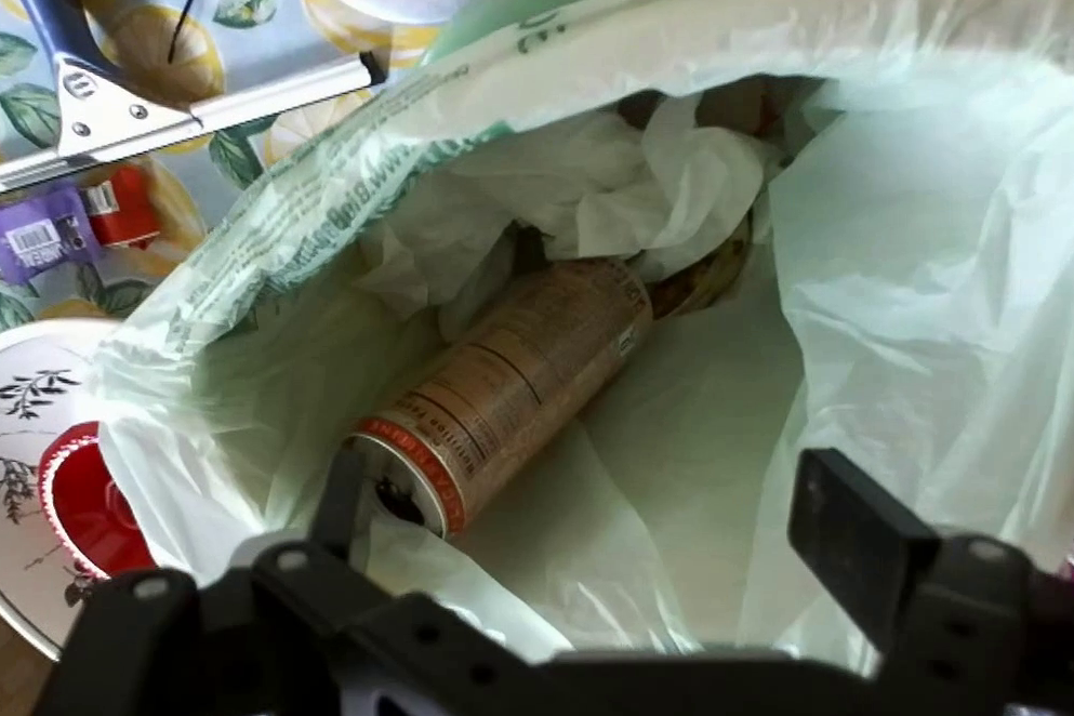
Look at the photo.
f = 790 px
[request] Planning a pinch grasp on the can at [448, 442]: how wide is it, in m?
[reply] About 0.052 m, judging by the image.
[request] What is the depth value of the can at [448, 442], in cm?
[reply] Its depth is about 27.8 cm.
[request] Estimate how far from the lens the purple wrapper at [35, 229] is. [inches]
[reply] The purple wrapper at [35, 229] sits about 17.7 in away.
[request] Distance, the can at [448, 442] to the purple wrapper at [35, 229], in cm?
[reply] ~30.8 cm
